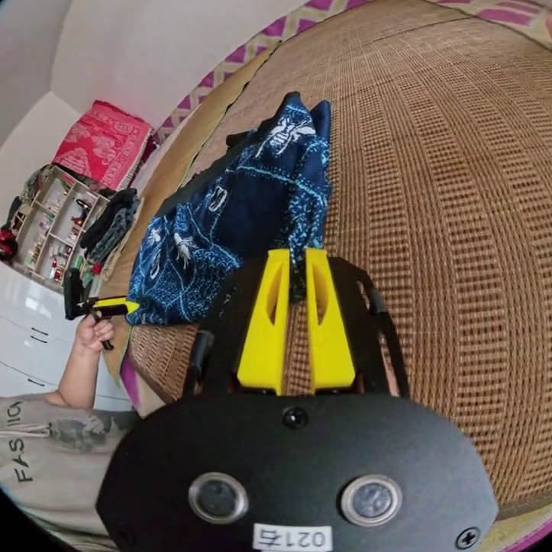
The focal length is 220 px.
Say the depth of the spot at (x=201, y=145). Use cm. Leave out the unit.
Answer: 79.8
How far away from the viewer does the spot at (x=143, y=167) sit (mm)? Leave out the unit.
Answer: 2732
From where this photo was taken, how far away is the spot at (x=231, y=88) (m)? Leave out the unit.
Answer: 1.167
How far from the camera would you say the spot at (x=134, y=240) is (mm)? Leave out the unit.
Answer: 918
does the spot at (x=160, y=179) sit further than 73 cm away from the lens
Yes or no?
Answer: yes
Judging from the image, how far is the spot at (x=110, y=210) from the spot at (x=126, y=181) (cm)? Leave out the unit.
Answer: 217.2
